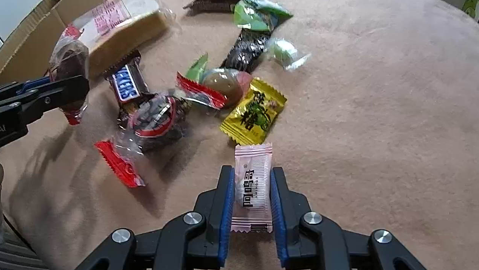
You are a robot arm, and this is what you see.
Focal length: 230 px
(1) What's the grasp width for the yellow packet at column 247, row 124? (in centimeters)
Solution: 2.5
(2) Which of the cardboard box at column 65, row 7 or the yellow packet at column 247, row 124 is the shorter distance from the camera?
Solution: yellow packet
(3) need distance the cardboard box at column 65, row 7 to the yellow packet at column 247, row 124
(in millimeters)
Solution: 318
